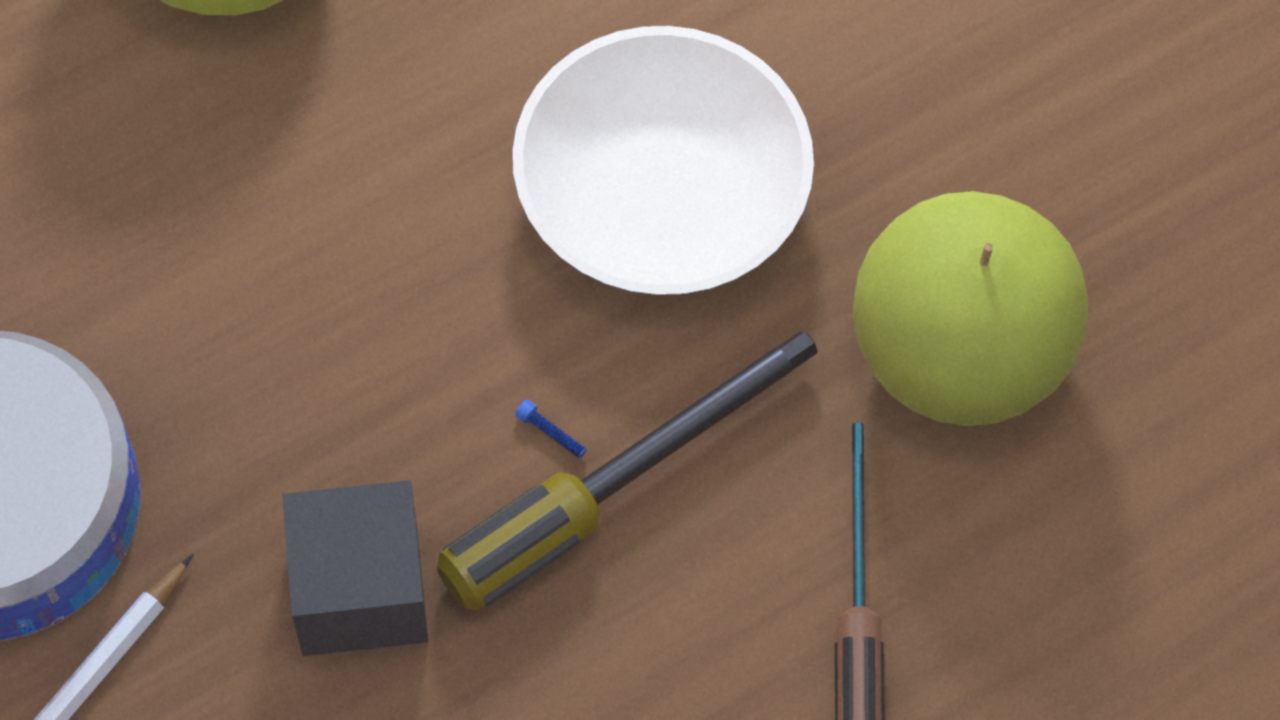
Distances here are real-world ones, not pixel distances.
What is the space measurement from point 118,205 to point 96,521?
0.120 metres

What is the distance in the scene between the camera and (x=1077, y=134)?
927mm

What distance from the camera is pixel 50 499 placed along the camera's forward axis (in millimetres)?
835

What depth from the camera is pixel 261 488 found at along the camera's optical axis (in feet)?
2.870

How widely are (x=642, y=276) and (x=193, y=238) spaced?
137 millimetres

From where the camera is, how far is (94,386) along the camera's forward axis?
0.850 meters

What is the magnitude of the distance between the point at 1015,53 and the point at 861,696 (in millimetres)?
221

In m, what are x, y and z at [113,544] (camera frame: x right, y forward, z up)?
(-0.149, 0.846, -0.052)

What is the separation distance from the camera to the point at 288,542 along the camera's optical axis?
2.723ft

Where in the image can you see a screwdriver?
[575,501]

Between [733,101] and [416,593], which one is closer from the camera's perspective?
[416,593]

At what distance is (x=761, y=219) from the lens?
0.902m

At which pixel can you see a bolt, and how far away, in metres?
(548, 428), 0.879 metres

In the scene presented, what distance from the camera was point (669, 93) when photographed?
3.021 feet

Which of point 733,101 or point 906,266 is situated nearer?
point 906,266

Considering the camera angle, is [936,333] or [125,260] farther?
[125,260]

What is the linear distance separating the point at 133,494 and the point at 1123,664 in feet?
0.943

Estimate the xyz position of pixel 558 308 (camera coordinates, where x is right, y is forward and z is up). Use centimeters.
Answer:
(-2.4, 90.0, 1.5)

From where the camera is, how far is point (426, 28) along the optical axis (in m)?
0.937
